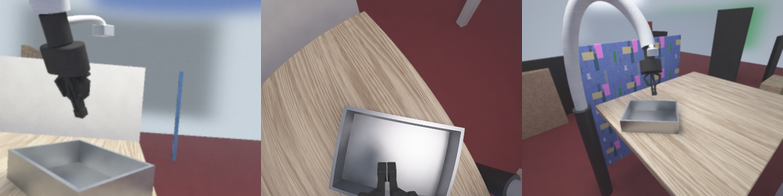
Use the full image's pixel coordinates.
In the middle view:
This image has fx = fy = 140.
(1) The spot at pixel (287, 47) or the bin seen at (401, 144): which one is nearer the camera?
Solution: The bin seen at (401, 144).
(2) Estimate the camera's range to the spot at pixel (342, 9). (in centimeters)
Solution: 41.9 centimeters.
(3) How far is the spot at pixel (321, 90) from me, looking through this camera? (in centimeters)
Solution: 32.3 centimeters.
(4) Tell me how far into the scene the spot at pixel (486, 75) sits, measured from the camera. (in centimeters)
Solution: 113.4 centimeters.
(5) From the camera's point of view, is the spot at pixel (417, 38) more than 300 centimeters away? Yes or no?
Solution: No.
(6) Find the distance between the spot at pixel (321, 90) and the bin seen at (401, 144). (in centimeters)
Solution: 23.9 centimeters.
